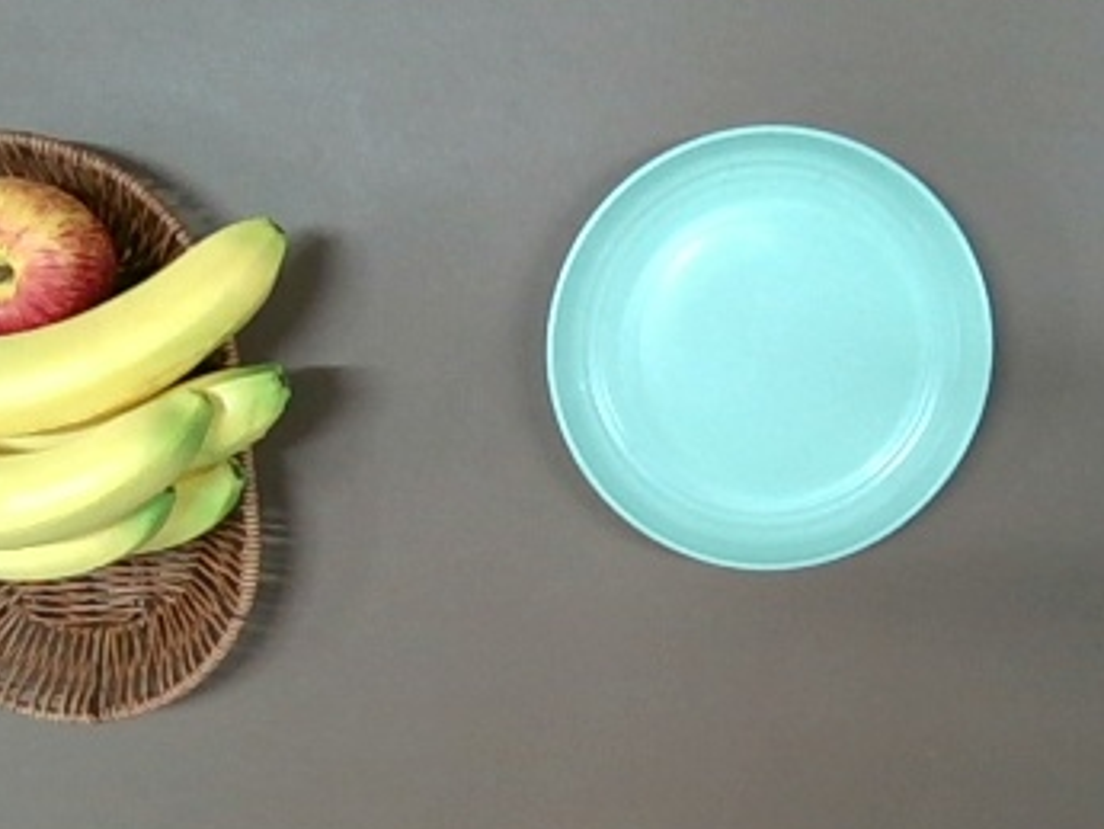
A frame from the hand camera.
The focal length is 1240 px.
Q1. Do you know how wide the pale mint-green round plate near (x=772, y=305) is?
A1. 19.8 centimeters

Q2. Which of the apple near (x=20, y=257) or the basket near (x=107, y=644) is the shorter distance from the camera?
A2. The apple

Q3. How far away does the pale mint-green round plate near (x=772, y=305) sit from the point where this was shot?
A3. 57.1 centimeters

